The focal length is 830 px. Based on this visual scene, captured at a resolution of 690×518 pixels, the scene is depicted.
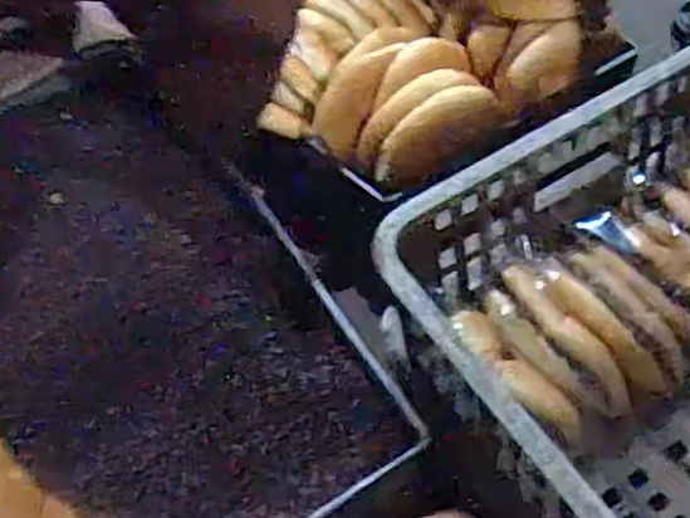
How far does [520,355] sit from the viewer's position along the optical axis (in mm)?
599

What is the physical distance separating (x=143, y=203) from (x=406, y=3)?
37.3 centimetres

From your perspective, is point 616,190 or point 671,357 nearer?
point 671,357

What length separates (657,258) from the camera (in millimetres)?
631

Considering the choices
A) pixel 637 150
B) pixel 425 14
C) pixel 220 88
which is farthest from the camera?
pixel 425 14

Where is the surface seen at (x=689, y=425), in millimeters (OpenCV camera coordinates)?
(257, 124, 607)

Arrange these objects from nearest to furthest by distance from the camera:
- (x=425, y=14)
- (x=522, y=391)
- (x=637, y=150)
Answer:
(x=522, y=391) → (x=637, y=150) → (x=425, y=14)

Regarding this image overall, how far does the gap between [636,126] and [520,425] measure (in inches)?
13.15

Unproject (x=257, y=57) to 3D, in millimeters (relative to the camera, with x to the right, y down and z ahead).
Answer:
(-83, -191, 793)

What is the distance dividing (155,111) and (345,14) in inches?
10.10

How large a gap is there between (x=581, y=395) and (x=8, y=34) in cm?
51.0

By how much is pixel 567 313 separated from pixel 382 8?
1.453 ft

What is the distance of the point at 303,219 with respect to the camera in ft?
2.622

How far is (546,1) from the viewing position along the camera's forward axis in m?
0.818

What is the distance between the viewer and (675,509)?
1.909ft

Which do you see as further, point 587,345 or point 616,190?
point 616,190

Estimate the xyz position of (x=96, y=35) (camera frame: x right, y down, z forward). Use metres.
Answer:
(-0.207, -0.186, 0.705)

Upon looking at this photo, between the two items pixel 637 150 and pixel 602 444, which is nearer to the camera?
pixel 602 444

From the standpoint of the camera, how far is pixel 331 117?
2.657ft

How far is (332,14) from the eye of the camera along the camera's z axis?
88.5 cm

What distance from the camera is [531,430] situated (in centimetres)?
49.1

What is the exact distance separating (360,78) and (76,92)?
263mm

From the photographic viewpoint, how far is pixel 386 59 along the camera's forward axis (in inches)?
31.64
